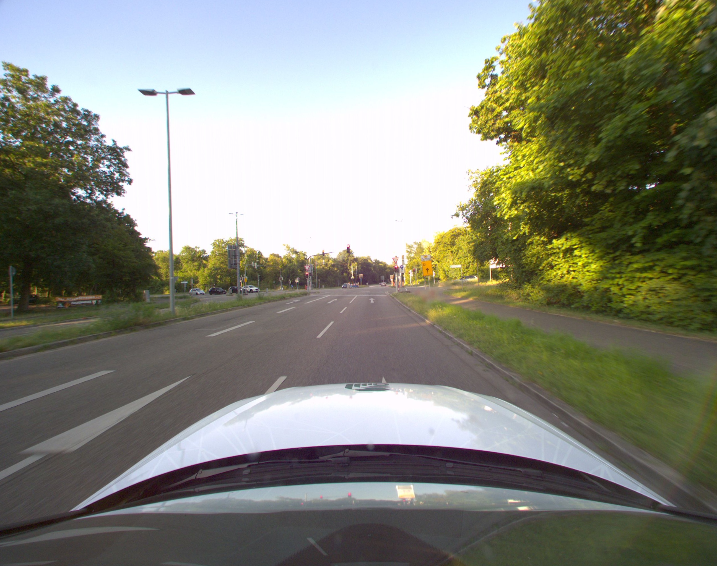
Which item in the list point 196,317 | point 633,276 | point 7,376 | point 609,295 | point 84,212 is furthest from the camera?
point 84,212

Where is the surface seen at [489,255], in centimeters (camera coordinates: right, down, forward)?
(846, -173, 1802)

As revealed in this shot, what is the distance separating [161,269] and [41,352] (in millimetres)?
27298

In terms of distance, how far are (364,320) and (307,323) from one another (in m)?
2.18

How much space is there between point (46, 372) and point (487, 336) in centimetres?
847

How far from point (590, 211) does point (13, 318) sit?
105 feet

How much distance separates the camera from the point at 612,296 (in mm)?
8059

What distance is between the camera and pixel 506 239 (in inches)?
556

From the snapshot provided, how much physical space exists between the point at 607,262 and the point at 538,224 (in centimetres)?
291

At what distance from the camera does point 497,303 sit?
44.3 feet

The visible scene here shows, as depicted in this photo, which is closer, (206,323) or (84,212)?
(206,323)

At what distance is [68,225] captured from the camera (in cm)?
1875

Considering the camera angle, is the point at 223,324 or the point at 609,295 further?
the point at 223,324

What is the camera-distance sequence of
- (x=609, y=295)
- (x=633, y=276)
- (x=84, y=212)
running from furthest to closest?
1. (x=84, y=212)
2. (x=609, y=295)
3. (x=633, y=276)

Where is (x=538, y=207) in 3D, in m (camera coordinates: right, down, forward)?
(6.60, -2.74, 10.14)

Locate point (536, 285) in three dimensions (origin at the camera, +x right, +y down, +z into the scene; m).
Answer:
(8.31, 0.20, 12.90)

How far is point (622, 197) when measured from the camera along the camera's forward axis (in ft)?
26.9

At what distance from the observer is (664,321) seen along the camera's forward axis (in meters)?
6.90

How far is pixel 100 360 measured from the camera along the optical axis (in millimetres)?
5556

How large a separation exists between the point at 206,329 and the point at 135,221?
4419 cm

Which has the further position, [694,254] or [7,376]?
[694,254]

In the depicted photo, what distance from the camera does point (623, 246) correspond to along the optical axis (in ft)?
25.2

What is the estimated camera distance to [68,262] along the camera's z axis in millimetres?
19217
